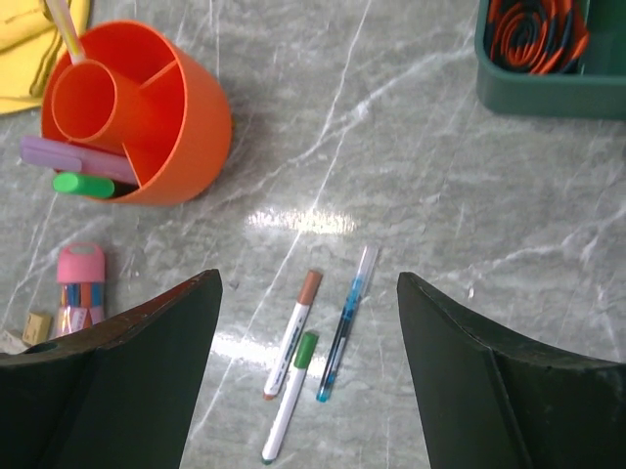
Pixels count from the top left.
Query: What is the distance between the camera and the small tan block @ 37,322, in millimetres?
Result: 423 millimetres
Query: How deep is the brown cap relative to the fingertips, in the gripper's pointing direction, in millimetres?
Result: 107 millimetres
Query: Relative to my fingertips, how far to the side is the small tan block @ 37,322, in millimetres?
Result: left 310 millimetres
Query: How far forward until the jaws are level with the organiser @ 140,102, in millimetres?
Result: 185 millimetres
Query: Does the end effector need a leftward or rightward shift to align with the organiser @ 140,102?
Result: left
